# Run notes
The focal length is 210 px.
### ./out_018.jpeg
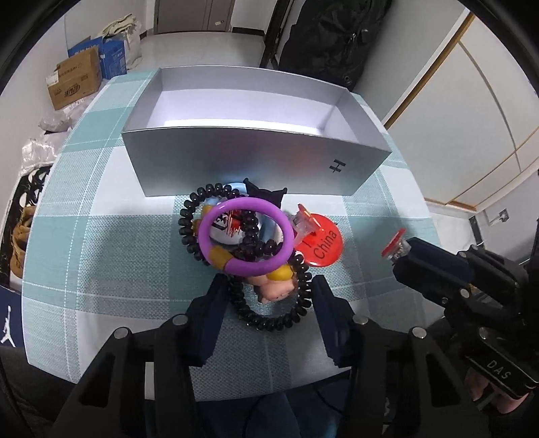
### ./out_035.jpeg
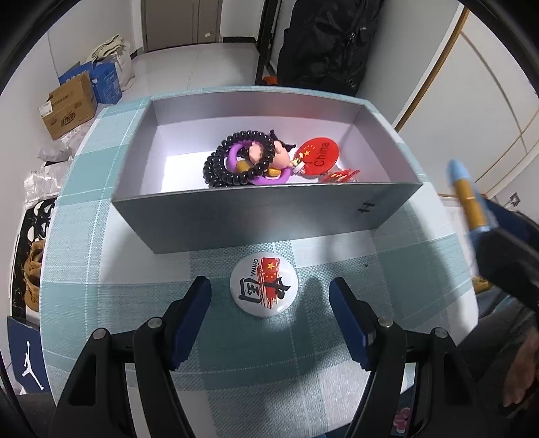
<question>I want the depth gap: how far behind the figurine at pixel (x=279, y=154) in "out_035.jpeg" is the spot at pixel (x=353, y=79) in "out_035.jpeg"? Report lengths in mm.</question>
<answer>194</answer>
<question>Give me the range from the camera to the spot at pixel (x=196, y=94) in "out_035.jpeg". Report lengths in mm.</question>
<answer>119</answer>
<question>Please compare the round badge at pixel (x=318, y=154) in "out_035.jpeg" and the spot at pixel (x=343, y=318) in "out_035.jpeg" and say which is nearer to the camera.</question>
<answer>spot at pixel (x=343, y=318) in "out_035.jpeg"</answer>
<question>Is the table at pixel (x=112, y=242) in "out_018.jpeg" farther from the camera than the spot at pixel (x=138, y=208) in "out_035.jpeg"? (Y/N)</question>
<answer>Y</answer>
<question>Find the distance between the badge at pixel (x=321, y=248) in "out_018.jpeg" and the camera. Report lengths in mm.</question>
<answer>144</answer>
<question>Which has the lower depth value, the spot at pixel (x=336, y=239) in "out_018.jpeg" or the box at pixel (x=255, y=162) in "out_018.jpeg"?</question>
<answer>box at pixel (x=255, y=162) in "out_018.jpeg"</answer>
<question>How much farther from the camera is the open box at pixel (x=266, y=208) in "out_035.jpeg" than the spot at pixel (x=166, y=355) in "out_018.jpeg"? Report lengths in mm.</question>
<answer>47</answer>
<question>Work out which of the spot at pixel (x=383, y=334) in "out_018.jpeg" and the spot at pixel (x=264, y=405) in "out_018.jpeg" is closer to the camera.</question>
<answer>spot at pixel (x=383, y=334) in "out_018.jpeg"</answer>
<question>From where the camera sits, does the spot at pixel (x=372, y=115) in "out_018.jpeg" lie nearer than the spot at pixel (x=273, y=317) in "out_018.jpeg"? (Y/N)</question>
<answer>N</answer>
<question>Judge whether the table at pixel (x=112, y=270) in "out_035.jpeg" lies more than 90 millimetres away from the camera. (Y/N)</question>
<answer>Y</answer>
